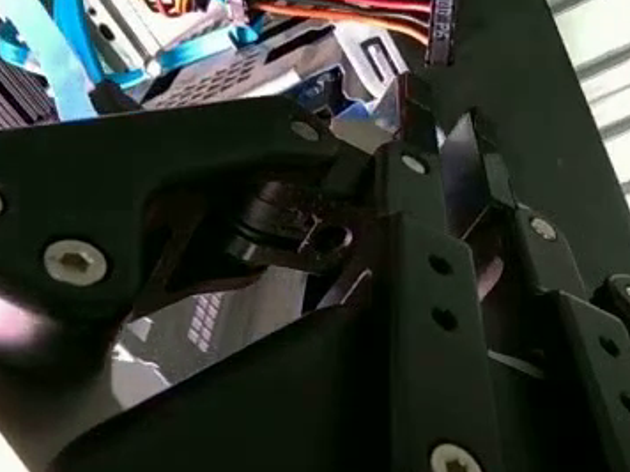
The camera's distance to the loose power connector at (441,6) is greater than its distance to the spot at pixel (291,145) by 3.4cm.
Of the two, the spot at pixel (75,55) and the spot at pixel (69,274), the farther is the spot at pixel (75,55).
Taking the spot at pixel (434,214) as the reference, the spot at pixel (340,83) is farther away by 9.0cm.
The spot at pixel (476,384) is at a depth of 7.7cm.
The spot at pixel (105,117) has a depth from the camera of 9.4cm.
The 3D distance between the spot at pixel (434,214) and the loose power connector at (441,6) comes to 5.7cm.
